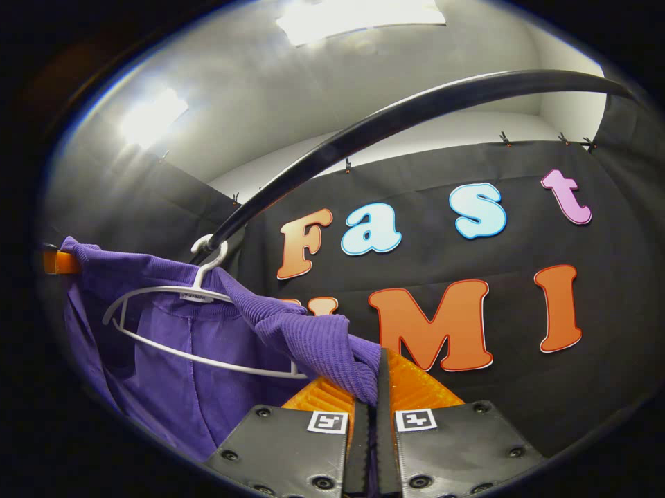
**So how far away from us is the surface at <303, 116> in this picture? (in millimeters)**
1838 millimeters

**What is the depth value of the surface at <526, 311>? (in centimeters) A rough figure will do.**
43 centimeters

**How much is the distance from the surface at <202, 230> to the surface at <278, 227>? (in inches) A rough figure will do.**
18 inches

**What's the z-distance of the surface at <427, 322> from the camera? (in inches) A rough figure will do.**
23 inches

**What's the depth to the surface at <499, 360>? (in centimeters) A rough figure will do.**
42 centimeters

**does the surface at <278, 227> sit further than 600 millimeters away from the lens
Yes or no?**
yes

